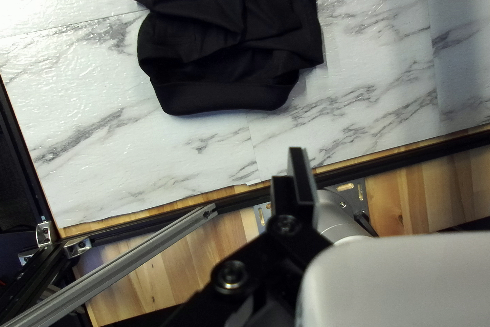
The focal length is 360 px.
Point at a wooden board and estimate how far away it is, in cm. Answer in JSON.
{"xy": [428, 196], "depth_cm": 61.1}
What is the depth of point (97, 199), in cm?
52.1
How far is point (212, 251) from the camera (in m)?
0.57
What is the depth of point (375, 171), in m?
0.57
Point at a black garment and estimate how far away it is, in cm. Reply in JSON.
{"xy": [229, 32], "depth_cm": 48.0}
